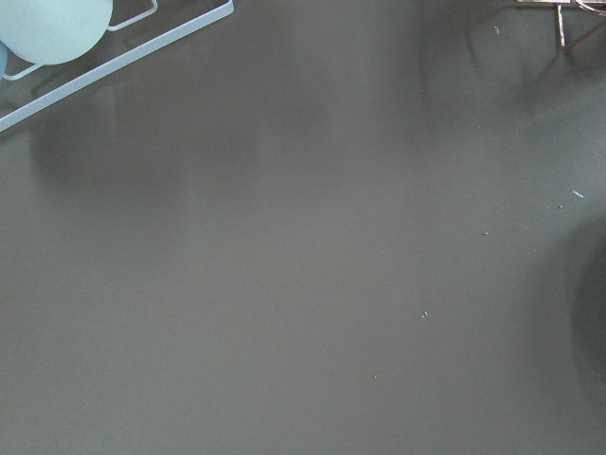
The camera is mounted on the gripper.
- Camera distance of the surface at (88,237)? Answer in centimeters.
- 34.6 centimeters
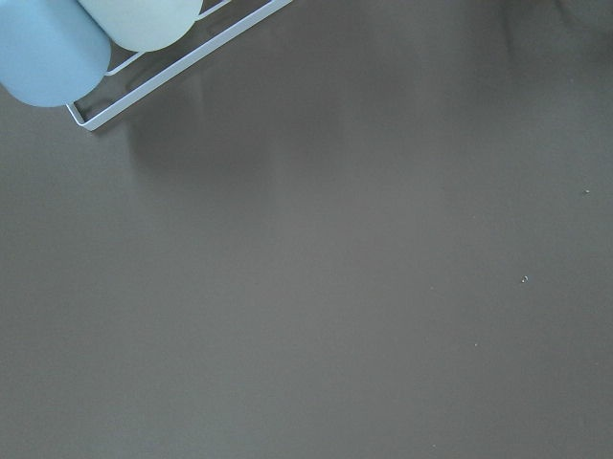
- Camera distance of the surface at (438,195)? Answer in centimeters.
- 35.4 centimeters
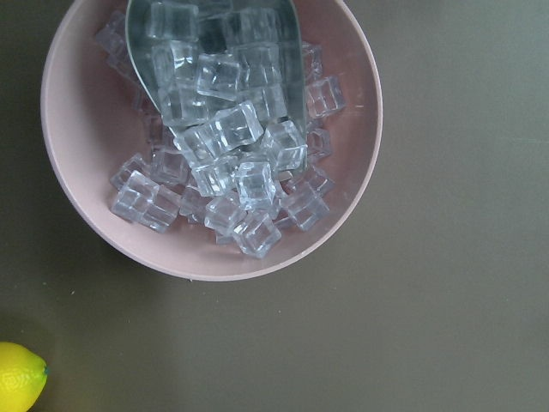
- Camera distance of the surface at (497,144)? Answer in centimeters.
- 36.0 centimeters
